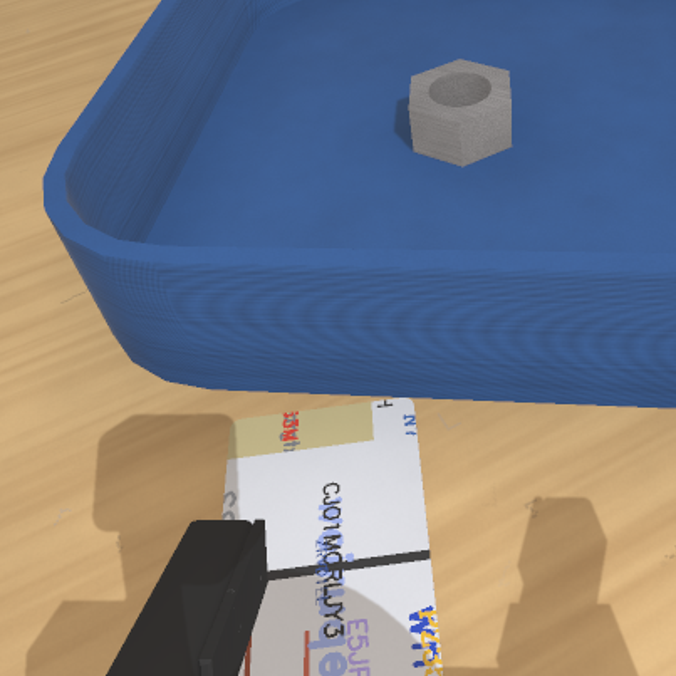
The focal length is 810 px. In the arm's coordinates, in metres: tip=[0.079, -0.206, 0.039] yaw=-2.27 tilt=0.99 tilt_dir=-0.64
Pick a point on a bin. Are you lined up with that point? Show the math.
Bin: at (616, 145)
Going straight down, the gripper lands at: (490, 670)
Gap right in the picture ≈ 0.061 m
Gap up in the picture ≈ 0.188 m
Picture right, in the arm's axes = (cos(yaw), sin(yaw)) = (cos(-2.27), sin(-2.27)) = (-0.644, -0.765)
Picture up, in the arm's axes = (-sin(yaw), cos(yaw)) = (0.765, -0.644)
Move = gap right * picture right + gap up * picture up = 0.061 * (-0.644, -0.765) + 0.188 * (0.765, -0.644) = (0.105, -0.168) m
New position = tip + move = (0.079, -0.206) + (0.105, -0.168) = (0.184, -0.374) m
Length of the move = sqrt(0.105^2 + (-0.168)^2) = 0.198 m
Lined up (within 0.02 m)? 0.198 >= 0.02, so no
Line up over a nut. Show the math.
Nut: at (467, 124)
Going straight down, the gripper lands at: (490, 670)
Gap right in the picture ≈ 0.004 m
Gap up in the picture ≈ 0.183 m
Picture right, in the arm's axes = (cos(yaw), sin(yaw)) = (cos(-2.27), sin(-2.27)) = (-0.644, -0.765)
Picture up, in the arm's axes = (-sin(yaw), cos(yaw)) = (0.765, -0.644)
Move = gap right * picture right + gap up * picture up = 0.004 * (-0.644, -0.765) + 0.183 * (0.765, -0.644) = (0.137, -0.121) m
New position = tip + move = (0.079, -0.206) + (0.137, -0.121) = (0.216, -0.327) m
Length of the move = sqrt(0.137^2 + (-0.121)^2) = 0.183 m
Lined up before moving (within 0.02 m)? 0.183 >= 0.02, so no
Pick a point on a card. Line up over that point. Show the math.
Card: at (338, 542)
Going straight down, the gripper lands at: (490, 670)
Gap right in the picture ≈ -0.036 m
Gap up in the picture ≈ 0.032 m
Picture right, in the arm's axes = (cos(yaw), sin(yaw)) = (cos(-2.27), sin(-2.27)) = (-0.644, -0.765)
Picture up, in the arm's axes = (-sin(yaw), cos(yaw)) = (0.765, -0.644)
Move = gap right * picture right + gap up * picture up = -0.036 * (-0.644, -0.765) + 0.032 * (0.765, -0.644) = (0.048, 0.007) m
New position = tip + move = (0.079, -0.206) + (0.048, 0.007) = (0.127, -0.199) m
Length of the move = sqrt(0.048^2 + 0.007^2) = 0.049 m
Lined up before moving (within 0.02 m)? 0.049 >= 0.02, so no
